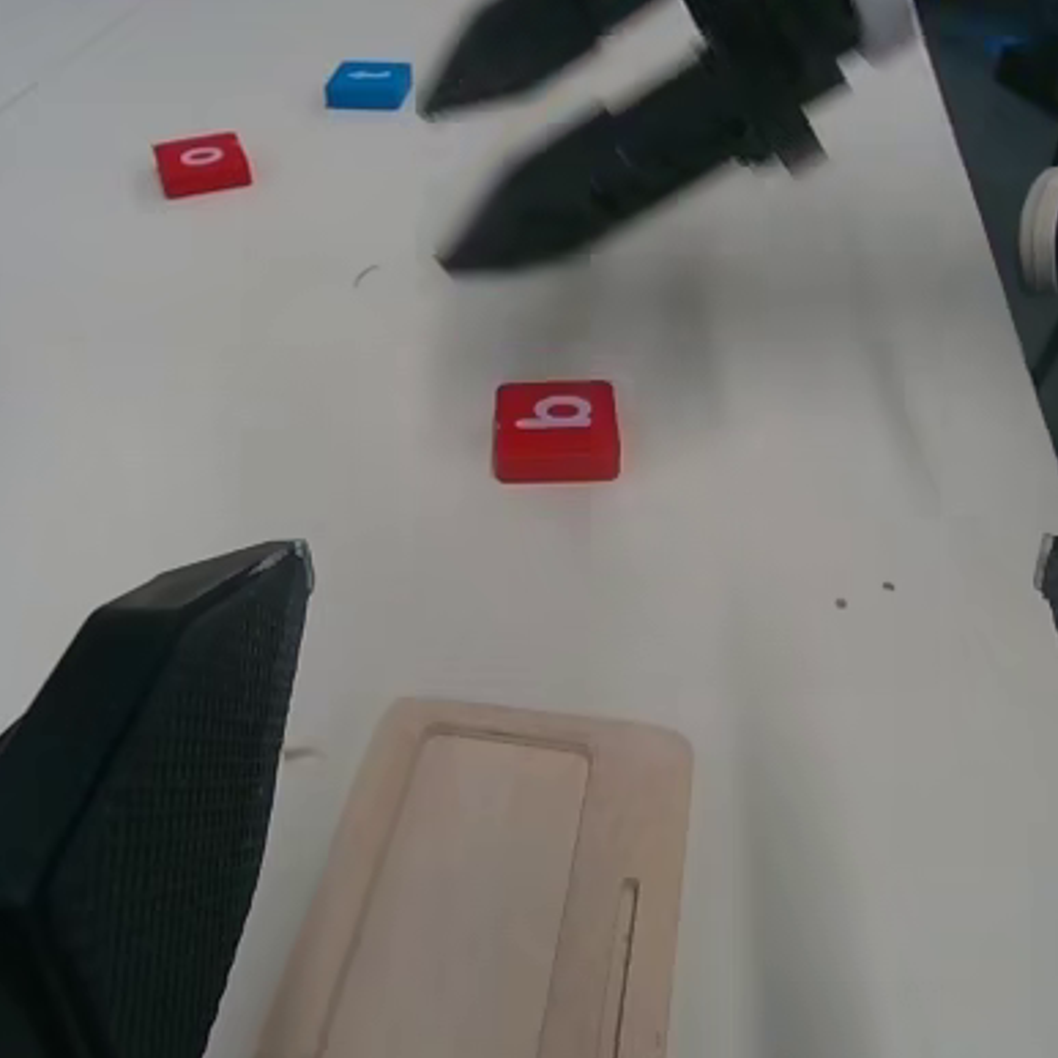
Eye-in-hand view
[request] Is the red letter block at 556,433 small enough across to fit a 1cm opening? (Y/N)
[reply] N.
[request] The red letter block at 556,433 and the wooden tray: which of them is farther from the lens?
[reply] The red letter block.
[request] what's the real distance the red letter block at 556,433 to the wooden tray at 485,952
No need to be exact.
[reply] 13cm.
